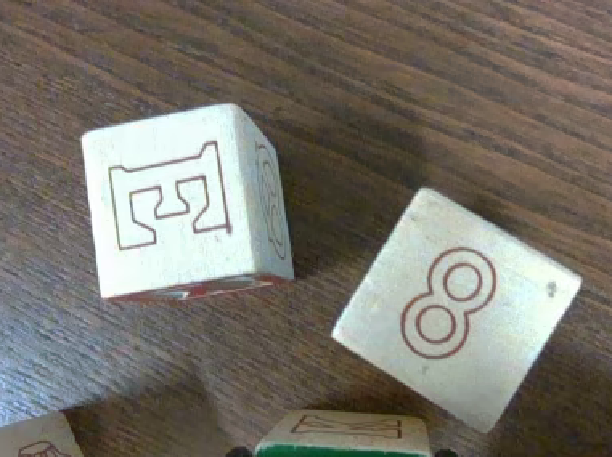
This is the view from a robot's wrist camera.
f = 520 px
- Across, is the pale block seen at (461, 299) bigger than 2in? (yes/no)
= No
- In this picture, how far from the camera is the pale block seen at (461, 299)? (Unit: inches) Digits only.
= 3.3
